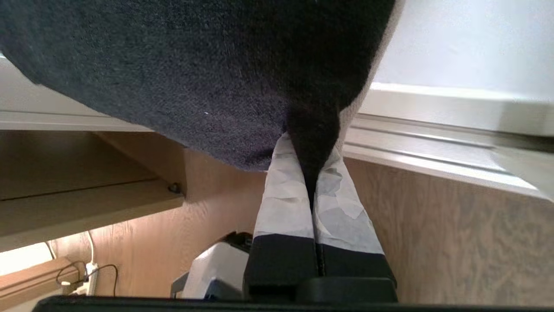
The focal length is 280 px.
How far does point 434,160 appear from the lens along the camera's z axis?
606 mm

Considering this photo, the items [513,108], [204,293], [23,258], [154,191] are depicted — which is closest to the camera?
[513,108]

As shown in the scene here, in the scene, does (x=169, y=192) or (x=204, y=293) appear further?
(x=169, y=192)

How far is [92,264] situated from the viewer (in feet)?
5.342

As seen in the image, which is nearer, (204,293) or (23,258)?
(204,293)

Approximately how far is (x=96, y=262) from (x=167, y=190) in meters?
0.931

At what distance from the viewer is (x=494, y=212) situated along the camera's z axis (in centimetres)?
61.4

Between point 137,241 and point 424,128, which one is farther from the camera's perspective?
point 137,241

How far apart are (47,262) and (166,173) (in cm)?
123.9

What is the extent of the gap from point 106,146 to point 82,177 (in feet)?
1.197

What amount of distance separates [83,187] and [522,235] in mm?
1225

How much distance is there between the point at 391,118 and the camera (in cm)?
62.7

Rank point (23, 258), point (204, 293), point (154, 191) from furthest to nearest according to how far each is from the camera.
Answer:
point (23, 258)
point (154, 191)
point (204, 293)

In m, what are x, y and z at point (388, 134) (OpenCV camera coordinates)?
(0.252, -0.053, 0.642)

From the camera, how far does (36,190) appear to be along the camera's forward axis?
82.6 cm

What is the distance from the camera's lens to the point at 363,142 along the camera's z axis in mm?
672

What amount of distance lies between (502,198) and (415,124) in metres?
0.251

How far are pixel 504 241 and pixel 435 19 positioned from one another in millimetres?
500

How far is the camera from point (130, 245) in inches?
54.74

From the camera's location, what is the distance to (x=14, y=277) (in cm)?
152.3

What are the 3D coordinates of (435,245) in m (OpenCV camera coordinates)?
(0.385, 0.218, 0.680)

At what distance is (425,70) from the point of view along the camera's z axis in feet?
1.766

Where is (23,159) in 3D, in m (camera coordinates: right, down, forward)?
(-0.889, 0.008, 0.965)
